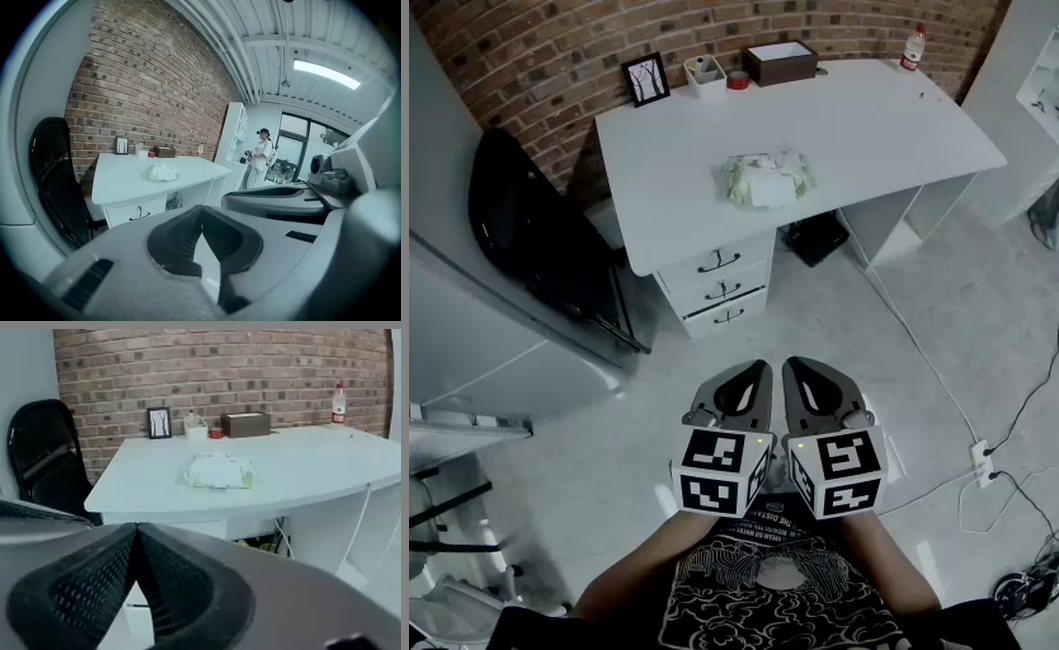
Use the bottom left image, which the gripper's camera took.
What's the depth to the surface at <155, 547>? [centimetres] about 10.1 cm
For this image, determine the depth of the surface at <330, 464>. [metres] about 0.640 m
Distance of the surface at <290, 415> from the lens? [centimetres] about 104.1 cm
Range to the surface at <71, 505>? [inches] about 27.5 in
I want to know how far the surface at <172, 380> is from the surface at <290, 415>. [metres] about 0.655 m
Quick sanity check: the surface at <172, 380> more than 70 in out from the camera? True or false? false
